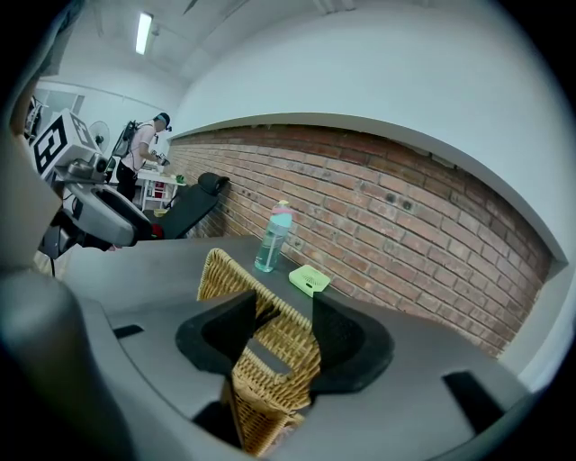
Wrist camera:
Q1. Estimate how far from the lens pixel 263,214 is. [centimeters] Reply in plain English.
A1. In camera coordinates, pixel 263,214 has a depth of 77.9cm.

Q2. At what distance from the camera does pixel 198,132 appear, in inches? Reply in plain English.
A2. The distance between the lens and pixel 198,132 is 55.0in.

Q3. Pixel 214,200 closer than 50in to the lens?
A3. yes

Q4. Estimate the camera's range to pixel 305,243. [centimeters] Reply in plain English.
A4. Pixel 305,243 lies at roughly 64.0cm from the camera.

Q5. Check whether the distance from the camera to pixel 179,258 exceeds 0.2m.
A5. yes

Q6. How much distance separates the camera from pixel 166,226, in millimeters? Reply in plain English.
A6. The range from the camera to pixel 166,226 is 781mm.

